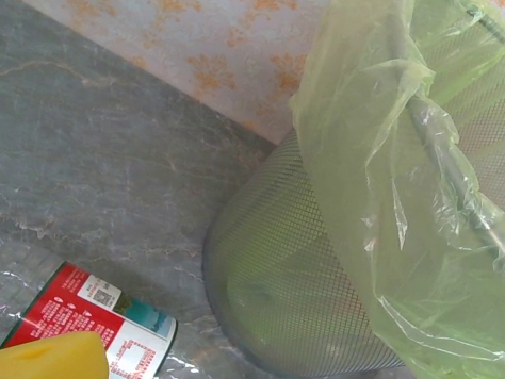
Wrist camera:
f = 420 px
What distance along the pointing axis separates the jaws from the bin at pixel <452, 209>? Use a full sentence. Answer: The approach-axis offset between the TCP and the bin at pixel <452, 209> is 0.089 m.
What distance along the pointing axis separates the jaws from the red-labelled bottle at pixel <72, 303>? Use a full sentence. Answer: The approach-axis offset between the TCP and the red-labelled bottle at pixel <72, 303> is 0.139 m.
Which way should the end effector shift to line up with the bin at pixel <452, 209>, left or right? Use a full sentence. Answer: Measured against the claw, the bin at pixel <452, 209> lies right.
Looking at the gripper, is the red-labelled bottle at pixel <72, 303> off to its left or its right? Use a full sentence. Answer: Aligning the TCP with the red-labelled bottle at pixel <72, 303> requires a shift to the left.
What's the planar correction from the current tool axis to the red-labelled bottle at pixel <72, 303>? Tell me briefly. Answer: It's 0.154 m left and 0.105 m down.
